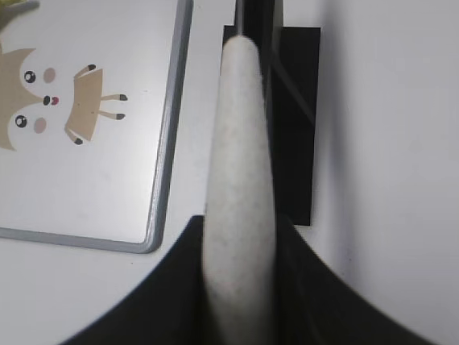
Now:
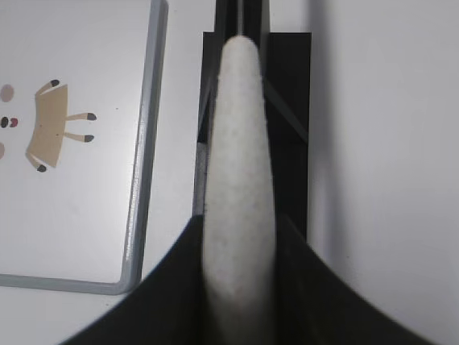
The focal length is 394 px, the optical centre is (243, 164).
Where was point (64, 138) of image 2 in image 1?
[99, 115]
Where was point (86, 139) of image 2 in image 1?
[118, 117]
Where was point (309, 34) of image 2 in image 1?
[319, 29]
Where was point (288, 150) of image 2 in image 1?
[296, 131]
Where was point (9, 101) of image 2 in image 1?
[51, 82]
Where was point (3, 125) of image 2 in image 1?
[45, 103]
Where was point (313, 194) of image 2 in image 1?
[317, 171]
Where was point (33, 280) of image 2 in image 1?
[67, 239]
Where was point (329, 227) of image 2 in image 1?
[331, 200]
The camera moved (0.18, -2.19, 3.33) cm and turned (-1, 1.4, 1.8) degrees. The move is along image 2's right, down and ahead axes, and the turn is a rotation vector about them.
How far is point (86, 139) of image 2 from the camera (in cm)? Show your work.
Match in image 1: (118, 117)
Lens distortion: small
Without the rotation = (118, 117) rotated by (1, -1.4, -1.8) degrees = (105, 114)
Disparity in y = 114 − 139 = -25 px
Pixels from centre = 114 − 164 = -50 px
Depth = (focal length × move down − pixels from centre × move ahead) / disparity = (394 × (-2.19) − (-50) × 3.33) / (-25) = (-862.86 − (-166.5)) / (-25) = -696.36 / (-25) = 27.9 cm
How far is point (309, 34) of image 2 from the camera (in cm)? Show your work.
Match in image 1: (319, 29)
Lens distortion: small
Without the rotation = (319, 29) rotated by (1, -1.4, -1.8) degrees = (305, 20)
Disparity in y = 20 − 34 = -14 px
Pixels from centre = 20 − 164 = -144 px
Depth = (focal length × move down − pixels from centre × move ahead) / disparity = (394 × (-2.19) − (-144) × 3.33) / (-14) = (-862.86 − (-479.52)) / (-14) = -383.34 / (-14) = 27.4 cm
